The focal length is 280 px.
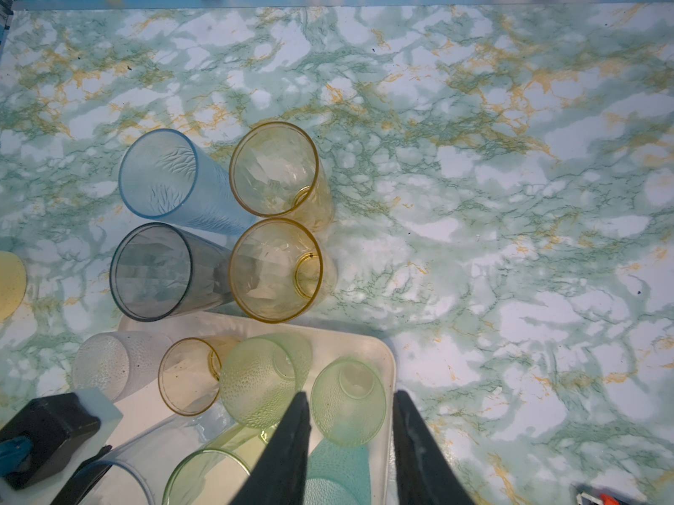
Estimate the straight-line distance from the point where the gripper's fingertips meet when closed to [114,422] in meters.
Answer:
0.182

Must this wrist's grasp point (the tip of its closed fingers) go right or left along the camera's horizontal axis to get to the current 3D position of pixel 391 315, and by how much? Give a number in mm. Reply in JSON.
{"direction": "right", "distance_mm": 66}

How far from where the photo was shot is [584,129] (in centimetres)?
33.7

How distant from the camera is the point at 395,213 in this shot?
0.367 m

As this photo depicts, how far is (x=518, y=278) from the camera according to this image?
33.2cm

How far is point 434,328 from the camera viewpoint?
1.124ft

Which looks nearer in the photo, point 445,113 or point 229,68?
point 445,113

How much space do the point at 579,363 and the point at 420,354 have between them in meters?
0.174

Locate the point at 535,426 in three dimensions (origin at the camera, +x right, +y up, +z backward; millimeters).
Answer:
(221, -182, -312)

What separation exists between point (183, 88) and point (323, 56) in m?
0.226

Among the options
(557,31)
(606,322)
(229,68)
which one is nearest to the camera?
(606,322)

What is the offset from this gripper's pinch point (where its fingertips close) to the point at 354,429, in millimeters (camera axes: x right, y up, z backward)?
(14, -107, -173)

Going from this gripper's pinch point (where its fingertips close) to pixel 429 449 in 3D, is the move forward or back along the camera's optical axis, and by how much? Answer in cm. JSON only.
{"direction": "back", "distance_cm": 2.6}

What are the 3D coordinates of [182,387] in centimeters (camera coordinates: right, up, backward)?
(-16.4, -13.6, -31.4)

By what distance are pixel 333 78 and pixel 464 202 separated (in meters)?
0.248

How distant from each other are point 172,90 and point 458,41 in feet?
1.427

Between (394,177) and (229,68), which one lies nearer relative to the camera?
(394,177)

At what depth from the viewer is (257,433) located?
268mm

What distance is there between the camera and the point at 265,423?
265mm

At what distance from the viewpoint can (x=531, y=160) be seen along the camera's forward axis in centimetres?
34.4

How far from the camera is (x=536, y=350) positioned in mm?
320

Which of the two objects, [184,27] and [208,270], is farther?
[184,27]

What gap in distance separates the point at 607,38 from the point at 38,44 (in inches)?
34.98

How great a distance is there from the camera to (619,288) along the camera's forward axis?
0.312 meters

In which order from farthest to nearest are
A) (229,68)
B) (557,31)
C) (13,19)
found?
(13,19)
(229,68)
(557,31)

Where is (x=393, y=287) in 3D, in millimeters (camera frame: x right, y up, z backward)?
(73, -41, -357)

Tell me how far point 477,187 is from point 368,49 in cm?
24.4
